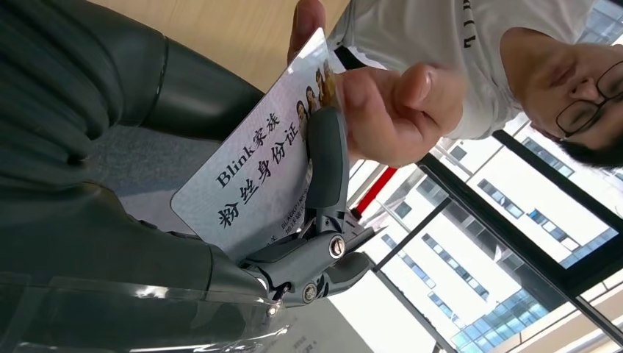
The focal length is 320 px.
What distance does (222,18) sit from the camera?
446 millimetres

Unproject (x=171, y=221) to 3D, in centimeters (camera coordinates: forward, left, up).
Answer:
(212.4, 93.8, -27.6)

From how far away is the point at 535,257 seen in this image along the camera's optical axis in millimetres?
2976

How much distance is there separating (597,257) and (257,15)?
365.7cm

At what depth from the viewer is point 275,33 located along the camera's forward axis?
1.766ft

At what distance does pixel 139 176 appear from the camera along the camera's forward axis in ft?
5.331

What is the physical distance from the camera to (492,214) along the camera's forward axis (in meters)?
3.140

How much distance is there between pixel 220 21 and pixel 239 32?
41mm

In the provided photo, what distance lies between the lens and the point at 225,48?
1.602 feet

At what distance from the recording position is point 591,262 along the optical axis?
2.830 m

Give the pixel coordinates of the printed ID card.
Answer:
(253, 180)

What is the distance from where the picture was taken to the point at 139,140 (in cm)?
146.2

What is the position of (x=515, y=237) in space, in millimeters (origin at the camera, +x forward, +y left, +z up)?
(3050, -1990, -556)
